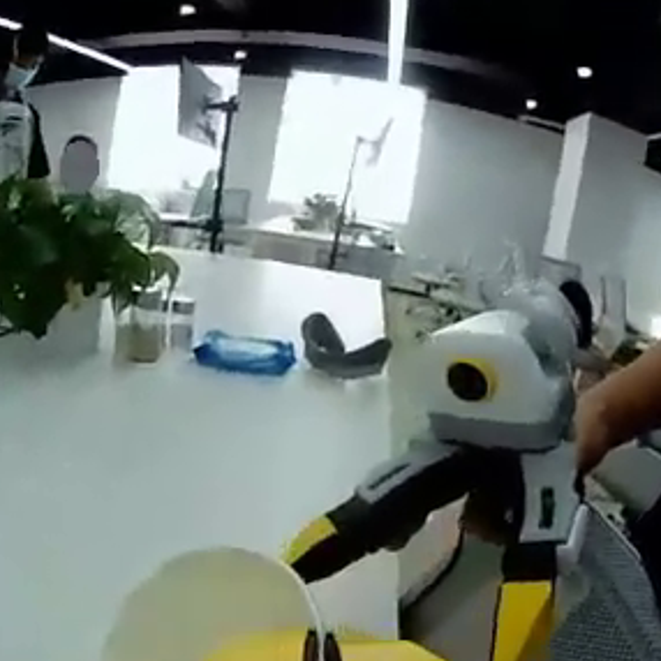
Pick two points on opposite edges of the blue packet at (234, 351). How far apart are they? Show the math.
Physical size ≈ 17.9 cm
Opposite edges: (195, 346), (295, 361)
Size in the image = √((295 − 195)² + (361 − 346)²) = 101 px
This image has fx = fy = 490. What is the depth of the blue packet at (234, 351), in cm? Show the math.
Distance = focal length × physical size / size in the image = 490 × 17.9 / 101 = 86.8 cm
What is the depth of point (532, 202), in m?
4.918
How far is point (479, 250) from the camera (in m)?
5.153
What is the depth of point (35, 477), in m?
0.471
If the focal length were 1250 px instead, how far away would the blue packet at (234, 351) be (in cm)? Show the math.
Distance = focal length × physical size / size in the image = 1250 × 17.9 / 101 = 221.5 cm
